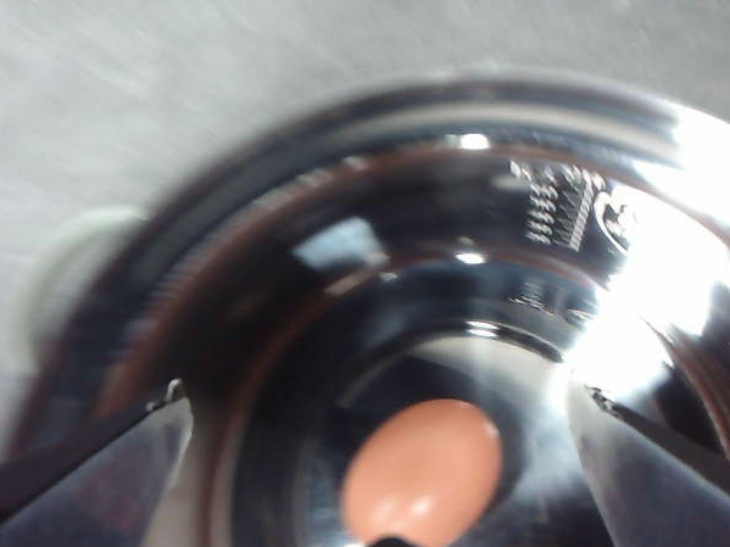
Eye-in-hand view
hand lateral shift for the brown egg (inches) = right 0.5
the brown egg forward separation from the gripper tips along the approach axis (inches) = 0.9
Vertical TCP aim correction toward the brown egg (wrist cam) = down
